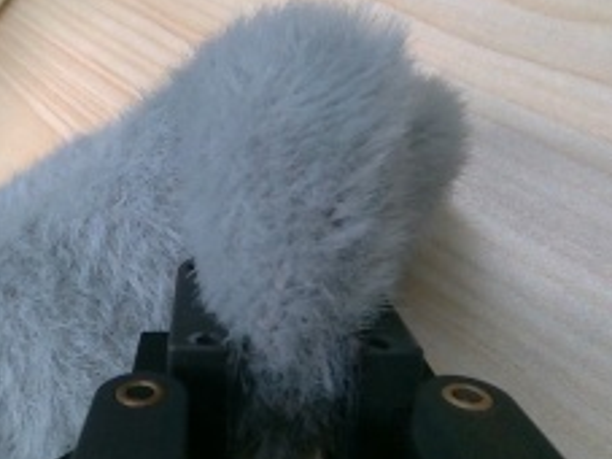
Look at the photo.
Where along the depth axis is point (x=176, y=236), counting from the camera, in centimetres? Around 10.2 centimetres
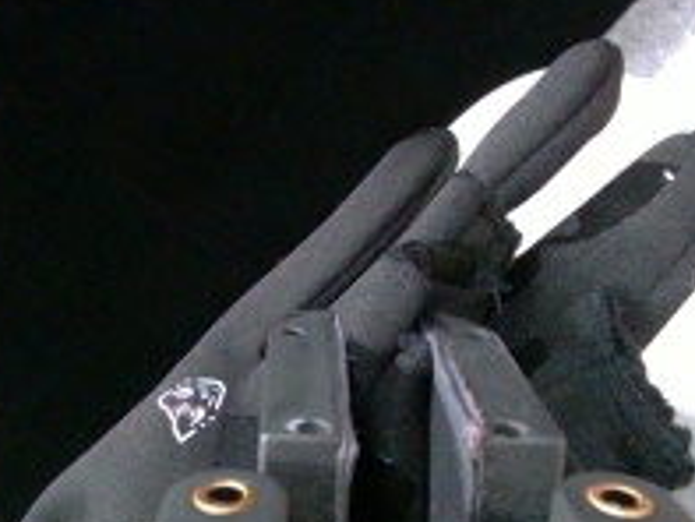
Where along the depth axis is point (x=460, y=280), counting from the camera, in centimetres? Around 11.4 centimetres
